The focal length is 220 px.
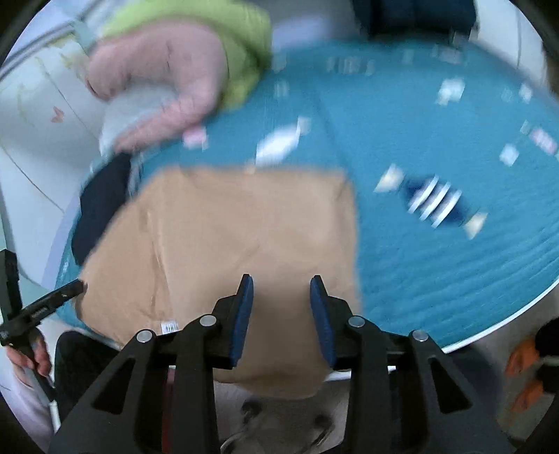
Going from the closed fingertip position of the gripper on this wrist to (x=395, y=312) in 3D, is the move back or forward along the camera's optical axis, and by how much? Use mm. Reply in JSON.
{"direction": "forward", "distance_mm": 60}

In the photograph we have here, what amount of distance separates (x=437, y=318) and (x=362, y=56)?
79.0cm

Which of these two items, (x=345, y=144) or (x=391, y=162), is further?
(x=345, y=144)

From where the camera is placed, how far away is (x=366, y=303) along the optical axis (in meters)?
0.205

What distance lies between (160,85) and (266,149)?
43.5 cm

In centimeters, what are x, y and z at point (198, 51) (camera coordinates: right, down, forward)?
(-21.2, -46.2, 39.3)

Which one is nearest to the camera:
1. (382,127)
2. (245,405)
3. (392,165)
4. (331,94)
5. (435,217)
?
(435,217)

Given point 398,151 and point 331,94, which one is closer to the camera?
point 398,151

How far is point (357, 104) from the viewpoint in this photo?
382 mm

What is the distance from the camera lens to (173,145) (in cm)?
54.7

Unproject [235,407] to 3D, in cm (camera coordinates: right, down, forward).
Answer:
(-14.3, 58.2, 51.0)

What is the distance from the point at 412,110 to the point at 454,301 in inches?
14.38

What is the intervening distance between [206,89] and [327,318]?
1.915 feet

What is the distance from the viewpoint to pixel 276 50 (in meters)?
0.792

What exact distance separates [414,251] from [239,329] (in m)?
0.217

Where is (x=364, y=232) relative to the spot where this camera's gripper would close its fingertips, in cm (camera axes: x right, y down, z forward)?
(10.2, -3.1, 11.8)

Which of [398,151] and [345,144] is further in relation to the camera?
[345,144]

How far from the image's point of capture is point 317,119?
394mm

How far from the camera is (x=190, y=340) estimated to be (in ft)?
0.216

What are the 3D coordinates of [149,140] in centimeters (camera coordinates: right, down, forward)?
(-40.4, -27.1, 54.2)

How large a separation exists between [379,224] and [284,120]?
1.022ft

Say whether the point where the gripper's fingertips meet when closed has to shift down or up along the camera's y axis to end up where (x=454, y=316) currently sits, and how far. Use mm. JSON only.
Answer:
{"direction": "down", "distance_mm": 59}

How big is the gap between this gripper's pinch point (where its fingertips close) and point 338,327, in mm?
57

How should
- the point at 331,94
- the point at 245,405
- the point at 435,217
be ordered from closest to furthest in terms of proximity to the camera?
the point at 435,217, the point at 331,94, the point at 245,405

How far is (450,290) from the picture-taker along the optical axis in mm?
175

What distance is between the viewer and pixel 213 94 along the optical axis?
473 mm

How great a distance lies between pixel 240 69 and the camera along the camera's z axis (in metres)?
0.517
